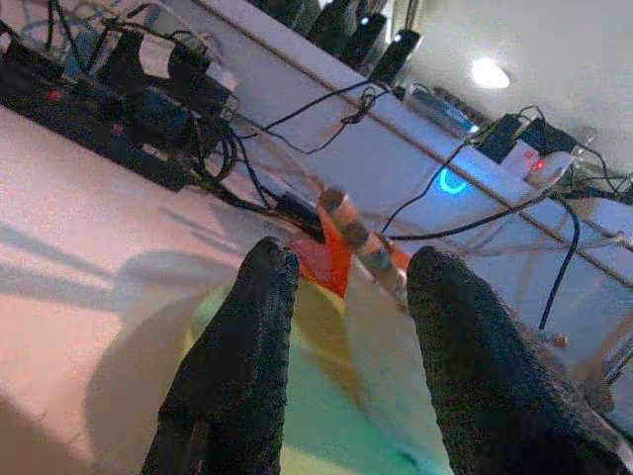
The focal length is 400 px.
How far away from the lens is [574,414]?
0.182ft

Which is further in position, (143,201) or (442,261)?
(143,201)

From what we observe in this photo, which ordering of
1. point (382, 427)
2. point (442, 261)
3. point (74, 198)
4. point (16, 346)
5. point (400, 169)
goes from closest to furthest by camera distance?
point (442, 261) → point (16, 346) → point (382, 427) → point (74, 198) → point (400, 169)

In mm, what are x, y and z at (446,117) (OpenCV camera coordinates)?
(168, -164, 534)

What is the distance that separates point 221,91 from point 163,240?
0.347 meters

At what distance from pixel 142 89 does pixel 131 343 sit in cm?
26.7

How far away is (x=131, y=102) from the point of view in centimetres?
35.3

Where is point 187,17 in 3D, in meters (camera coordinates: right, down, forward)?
(-0.213, -0.354, 0.630)

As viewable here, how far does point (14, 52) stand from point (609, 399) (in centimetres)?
74.5

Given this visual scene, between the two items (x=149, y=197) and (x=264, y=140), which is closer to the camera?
(x=149, y=197)

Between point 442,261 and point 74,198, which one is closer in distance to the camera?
point 442,261

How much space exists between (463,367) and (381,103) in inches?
22.00

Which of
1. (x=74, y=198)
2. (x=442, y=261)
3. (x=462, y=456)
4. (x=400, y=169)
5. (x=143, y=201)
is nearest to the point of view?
(x=462, y=456)

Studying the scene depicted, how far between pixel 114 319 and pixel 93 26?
0.548 metres

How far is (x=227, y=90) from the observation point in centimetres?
55.3

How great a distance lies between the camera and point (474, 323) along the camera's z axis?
70 mm

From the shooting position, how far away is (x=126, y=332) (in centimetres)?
16.8

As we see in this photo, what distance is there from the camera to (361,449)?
18.1cm

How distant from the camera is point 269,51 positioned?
2.001ft

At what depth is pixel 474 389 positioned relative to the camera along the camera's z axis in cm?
6.4

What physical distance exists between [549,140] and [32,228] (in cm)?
65.1

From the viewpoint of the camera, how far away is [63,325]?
0.501 ft

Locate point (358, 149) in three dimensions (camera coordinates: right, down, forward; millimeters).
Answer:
(57, -135, 604)
